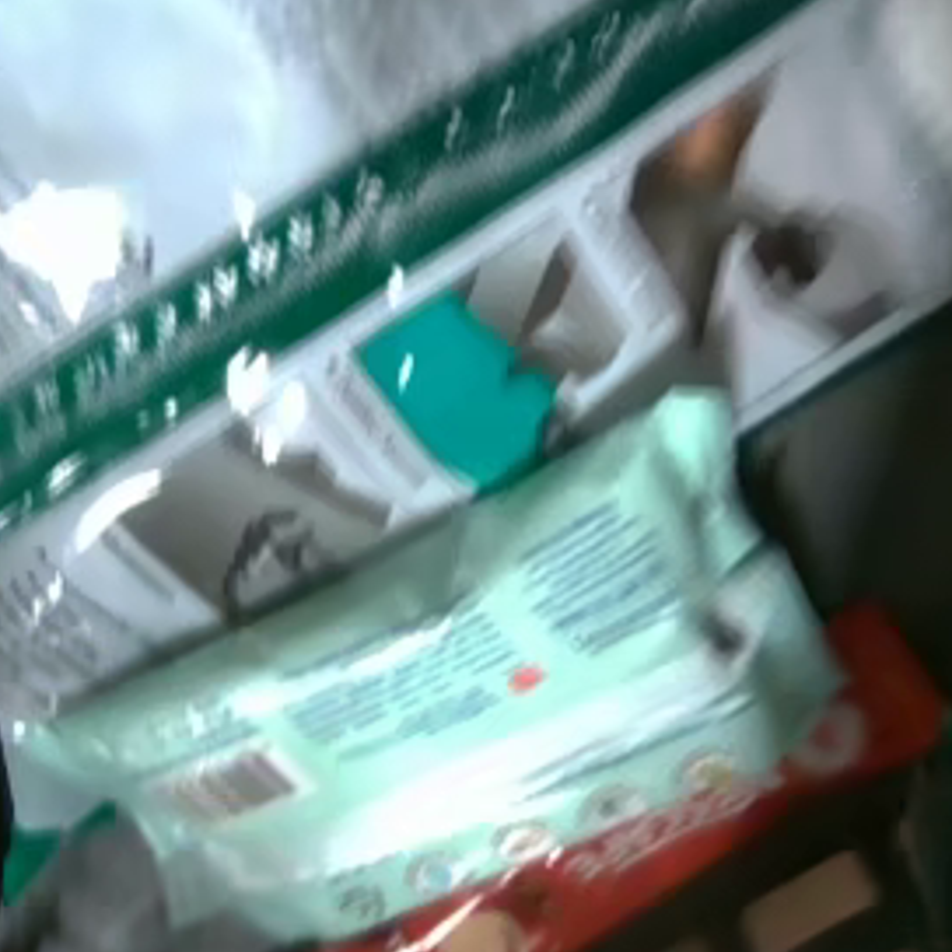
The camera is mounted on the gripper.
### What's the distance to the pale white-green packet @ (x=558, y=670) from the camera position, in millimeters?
The depth is 191 millimeters.

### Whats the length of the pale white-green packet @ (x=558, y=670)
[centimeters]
It comes to about 13.2 centimeters.

